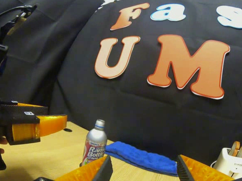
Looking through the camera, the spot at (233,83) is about 41.3 centimetres away.
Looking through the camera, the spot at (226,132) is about 40.3 centimetres away.
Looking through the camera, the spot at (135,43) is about 77.9 centimetres away.
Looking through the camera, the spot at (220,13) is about 51.4 centimetres away.
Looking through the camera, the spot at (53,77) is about 103.7 centimetres away.
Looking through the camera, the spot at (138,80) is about 69.7 centimetres away.
